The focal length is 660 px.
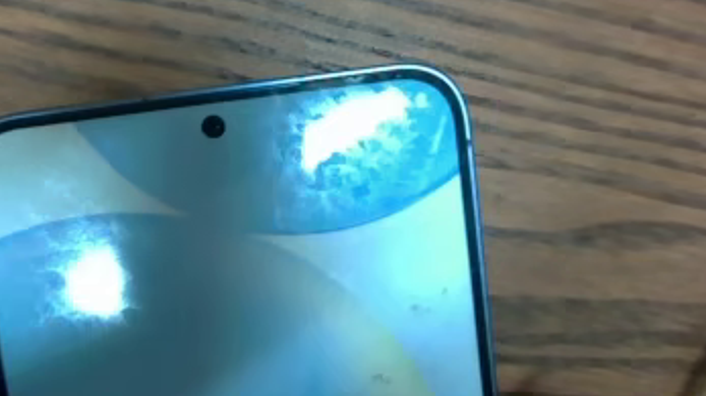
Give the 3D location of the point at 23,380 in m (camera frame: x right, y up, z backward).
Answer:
(-0.048, -0.027, -0.090)

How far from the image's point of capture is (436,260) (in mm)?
102

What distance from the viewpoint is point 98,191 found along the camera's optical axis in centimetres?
9.2

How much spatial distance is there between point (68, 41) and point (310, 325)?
2.26 inches

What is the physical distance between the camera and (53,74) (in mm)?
97

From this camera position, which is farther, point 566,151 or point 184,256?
point 566,151

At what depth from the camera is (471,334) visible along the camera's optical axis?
104 mm

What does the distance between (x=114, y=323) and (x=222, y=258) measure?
19 mm

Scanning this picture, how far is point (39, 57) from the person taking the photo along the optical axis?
9.7 centimetres

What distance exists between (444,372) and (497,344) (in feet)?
0.051

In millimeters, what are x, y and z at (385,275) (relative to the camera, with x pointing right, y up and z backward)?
(5, -12, -101)

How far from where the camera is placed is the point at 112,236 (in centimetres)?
9.2

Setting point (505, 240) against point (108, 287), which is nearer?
point (108, 287)

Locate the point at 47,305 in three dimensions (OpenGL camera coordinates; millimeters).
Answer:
(-45, -16, -91)

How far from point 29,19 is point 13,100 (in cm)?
1.3

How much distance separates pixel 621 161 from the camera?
11.9 centimetres

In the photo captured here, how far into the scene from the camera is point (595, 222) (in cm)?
11.8

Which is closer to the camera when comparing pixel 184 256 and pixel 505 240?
pixel 184 256

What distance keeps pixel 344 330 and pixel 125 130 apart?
4.4 centimetres

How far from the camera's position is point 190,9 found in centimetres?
10.2

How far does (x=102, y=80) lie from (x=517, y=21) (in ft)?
0.221
